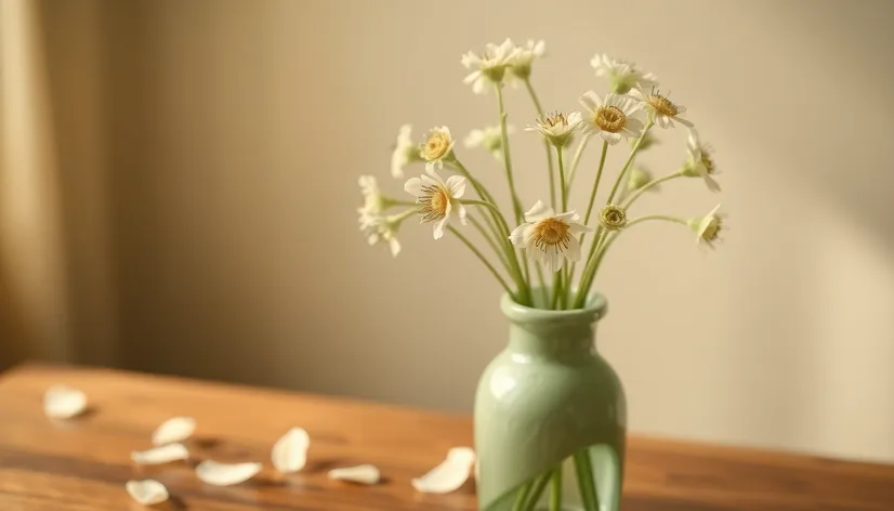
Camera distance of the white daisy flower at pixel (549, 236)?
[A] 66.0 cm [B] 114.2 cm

A

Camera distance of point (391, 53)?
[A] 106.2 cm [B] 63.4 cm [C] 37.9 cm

A

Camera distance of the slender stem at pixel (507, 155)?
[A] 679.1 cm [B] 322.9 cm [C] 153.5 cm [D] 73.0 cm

D

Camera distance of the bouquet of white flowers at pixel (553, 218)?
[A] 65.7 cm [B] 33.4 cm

A

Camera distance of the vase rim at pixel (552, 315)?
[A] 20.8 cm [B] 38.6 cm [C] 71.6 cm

C

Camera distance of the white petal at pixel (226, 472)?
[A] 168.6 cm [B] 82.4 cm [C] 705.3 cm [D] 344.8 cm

B

